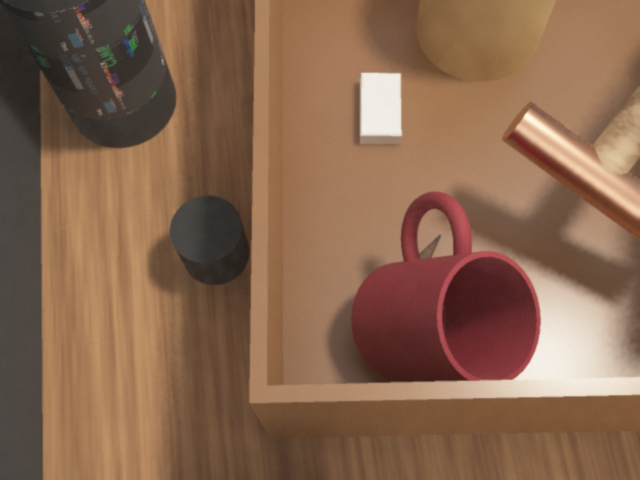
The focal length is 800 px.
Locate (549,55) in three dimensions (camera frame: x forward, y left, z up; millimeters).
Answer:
(575, -165, 132)

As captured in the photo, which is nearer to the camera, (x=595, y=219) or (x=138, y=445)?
(x=138, y=445)

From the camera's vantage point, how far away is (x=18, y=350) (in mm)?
466

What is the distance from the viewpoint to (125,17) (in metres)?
0.454

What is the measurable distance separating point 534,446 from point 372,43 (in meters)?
0.299

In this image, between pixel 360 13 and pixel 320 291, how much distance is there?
0.217 metres

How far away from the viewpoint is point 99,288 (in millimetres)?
522

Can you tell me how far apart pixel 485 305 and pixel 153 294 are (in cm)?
21.1

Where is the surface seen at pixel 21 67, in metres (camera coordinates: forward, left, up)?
(0.542, 0.201, 0.116)

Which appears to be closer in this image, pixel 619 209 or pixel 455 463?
pixel 619 209

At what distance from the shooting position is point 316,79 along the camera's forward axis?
22.54 inches

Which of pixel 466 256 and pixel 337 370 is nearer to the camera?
pixel 466 256

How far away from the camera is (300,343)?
1.647 feet

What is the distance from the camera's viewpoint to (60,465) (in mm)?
481

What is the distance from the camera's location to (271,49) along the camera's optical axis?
1.520ft

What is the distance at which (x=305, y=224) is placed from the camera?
53.2cm

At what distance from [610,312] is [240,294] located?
235 mm
